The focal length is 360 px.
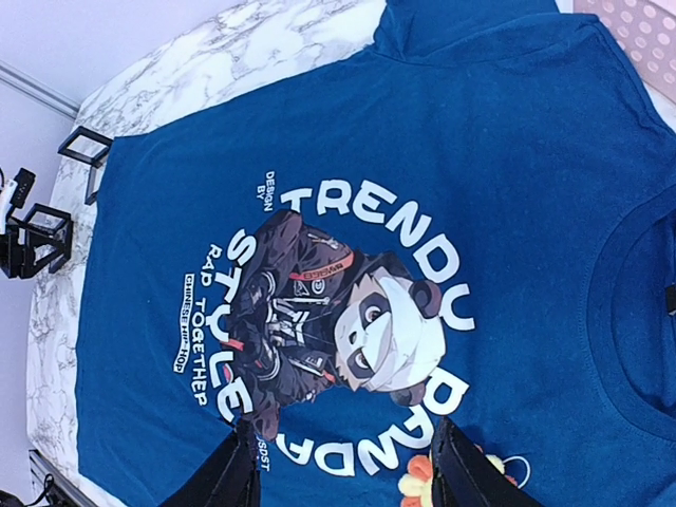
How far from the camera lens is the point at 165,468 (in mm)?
277

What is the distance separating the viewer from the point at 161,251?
0.341 meters

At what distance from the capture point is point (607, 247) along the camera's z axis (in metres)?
0.180

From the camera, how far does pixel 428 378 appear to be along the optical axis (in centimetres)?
21.1

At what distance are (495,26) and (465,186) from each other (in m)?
0.146

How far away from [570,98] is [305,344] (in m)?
0.264

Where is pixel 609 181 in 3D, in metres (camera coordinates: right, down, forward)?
(0.176, -0.046, 0.186)

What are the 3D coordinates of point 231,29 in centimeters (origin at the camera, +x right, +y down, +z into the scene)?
(-14.3, -29.6, 40.2)

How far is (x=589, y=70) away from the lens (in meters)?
0.196

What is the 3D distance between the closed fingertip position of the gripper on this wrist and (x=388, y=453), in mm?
140

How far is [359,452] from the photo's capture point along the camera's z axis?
21.5 cm

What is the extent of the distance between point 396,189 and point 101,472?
0.463 meters

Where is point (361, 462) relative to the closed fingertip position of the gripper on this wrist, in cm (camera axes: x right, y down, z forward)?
(1.3, 8.6, 11.8)

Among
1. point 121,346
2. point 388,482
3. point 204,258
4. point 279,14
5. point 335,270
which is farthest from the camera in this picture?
point 279,14

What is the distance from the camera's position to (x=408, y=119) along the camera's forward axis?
25.9 cm

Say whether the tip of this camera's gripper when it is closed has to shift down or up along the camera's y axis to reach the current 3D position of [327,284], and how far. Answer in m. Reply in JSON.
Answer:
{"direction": "up", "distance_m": 0.029}

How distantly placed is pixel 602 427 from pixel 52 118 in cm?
96.6

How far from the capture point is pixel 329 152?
0.283 m

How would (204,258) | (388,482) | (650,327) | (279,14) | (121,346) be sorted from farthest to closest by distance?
(279,14) > (121,346) > (204,258) > (388,482) > (650,327)

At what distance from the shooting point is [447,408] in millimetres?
200

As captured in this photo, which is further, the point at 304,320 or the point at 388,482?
the point at 304,320

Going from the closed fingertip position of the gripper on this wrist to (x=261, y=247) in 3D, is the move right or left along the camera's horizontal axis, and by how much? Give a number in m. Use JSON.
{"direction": "left", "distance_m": 0.065}

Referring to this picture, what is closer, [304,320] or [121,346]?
[304,320]

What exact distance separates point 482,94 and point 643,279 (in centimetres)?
17.2

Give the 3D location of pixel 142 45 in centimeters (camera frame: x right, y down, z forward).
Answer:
(-33.5, -35.0, 47.9)

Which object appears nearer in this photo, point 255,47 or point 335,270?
point 335,270

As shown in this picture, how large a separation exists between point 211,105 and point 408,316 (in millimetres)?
317
